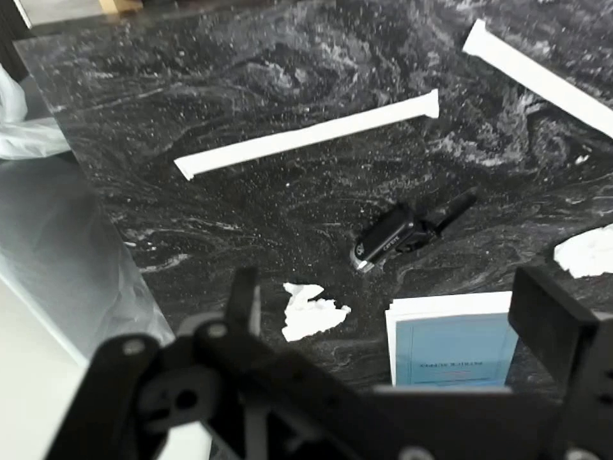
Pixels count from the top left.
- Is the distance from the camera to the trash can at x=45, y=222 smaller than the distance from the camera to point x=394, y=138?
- no
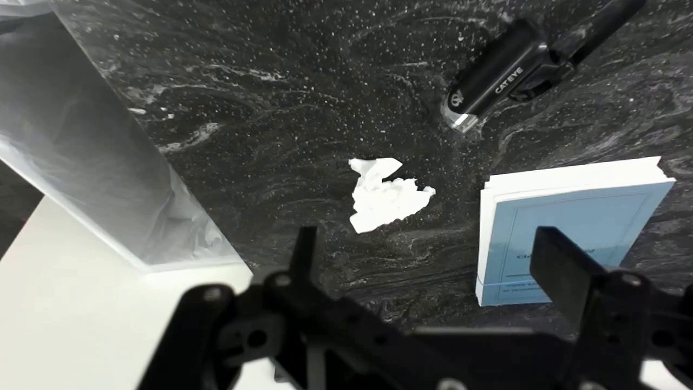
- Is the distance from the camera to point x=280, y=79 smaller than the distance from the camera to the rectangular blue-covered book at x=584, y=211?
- yes
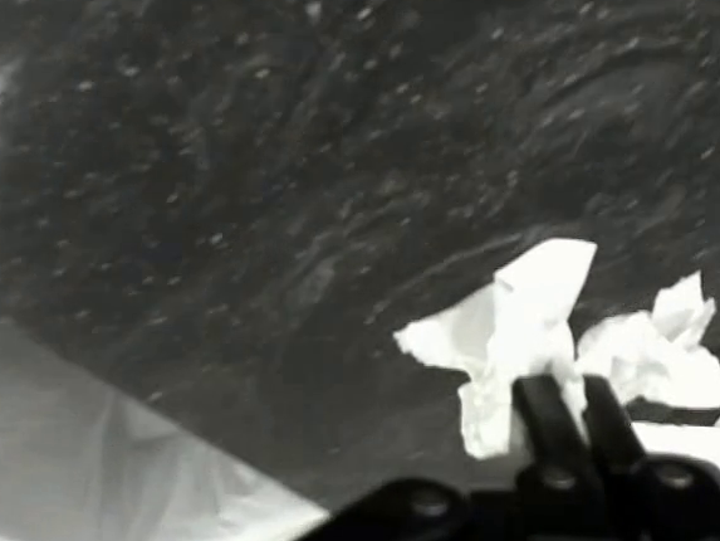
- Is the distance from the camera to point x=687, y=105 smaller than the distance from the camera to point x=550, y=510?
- no
